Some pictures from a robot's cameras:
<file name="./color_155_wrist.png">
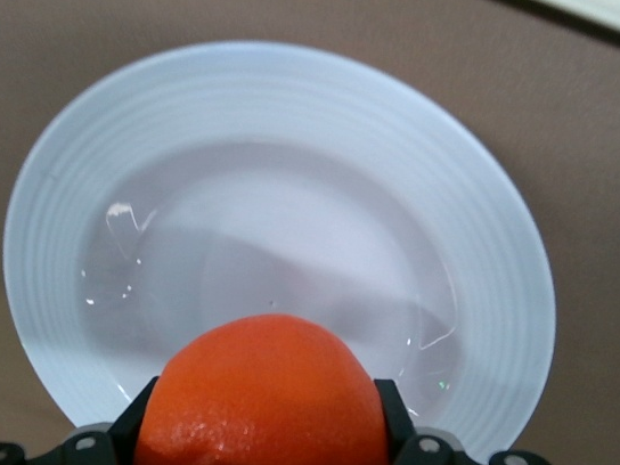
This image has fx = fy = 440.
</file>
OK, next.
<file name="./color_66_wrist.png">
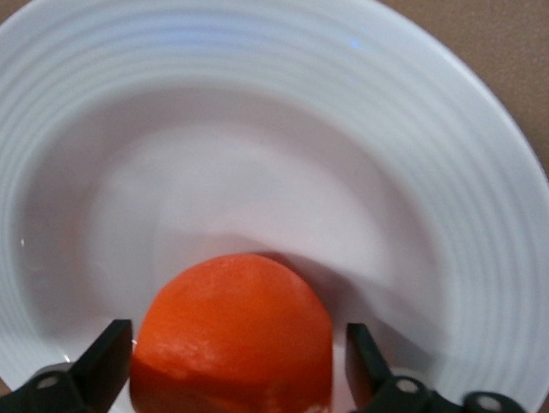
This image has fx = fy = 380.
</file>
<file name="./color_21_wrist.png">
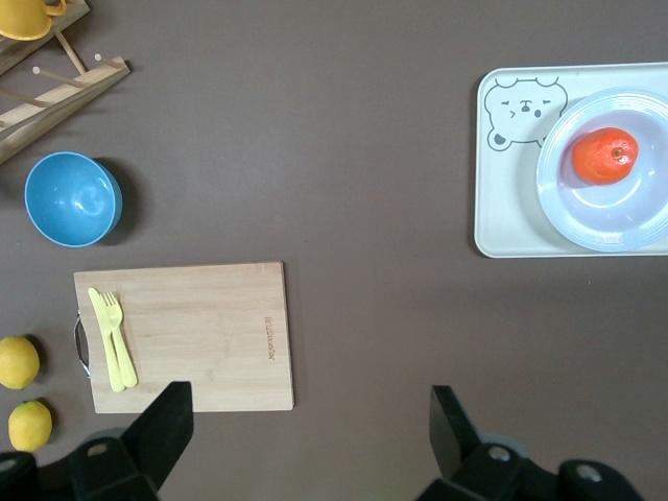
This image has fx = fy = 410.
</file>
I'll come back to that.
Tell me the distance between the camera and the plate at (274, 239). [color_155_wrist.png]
17.9 centimeters
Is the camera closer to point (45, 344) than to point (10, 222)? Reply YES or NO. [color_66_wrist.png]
NO
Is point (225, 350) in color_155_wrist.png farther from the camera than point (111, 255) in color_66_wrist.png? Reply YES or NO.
NO
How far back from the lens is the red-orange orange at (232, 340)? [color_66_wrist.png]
11.7 centimeters
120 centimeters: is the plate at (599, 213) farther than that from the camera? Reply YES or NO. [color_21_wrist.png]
NO
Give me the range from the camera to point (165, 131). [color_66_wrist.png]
12.6 centimeters
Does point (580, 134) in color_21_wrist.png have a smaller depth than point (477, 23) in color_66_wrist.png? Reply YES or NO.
NO
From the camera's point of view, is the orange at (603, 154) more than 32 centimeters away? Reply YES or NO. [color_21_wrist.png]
YES
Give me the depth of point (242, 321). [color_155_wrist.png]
13.7 centimeters
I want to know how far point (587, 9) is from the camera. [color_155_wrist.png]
14.3 centimeters
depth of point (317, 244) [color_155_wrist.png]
17.7 centimeters
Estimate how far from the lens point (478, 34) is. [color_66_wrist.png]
11.2 centimeters
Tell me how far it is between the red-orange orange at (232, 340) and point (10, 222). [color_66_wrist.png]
9.6 centimeters
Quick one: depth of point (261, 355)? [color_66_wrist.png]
11.6 centimeters
